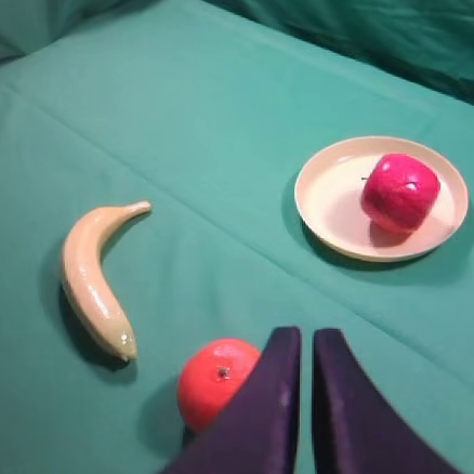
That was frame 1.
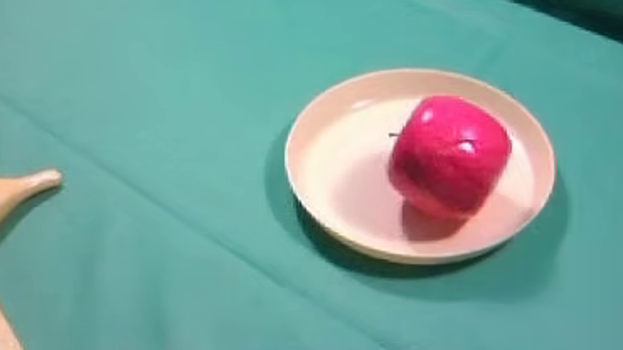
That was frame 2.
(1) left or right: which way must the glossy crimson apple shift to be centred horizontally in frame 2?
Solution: Left
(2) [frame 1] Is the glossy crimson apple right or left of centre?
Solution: Right
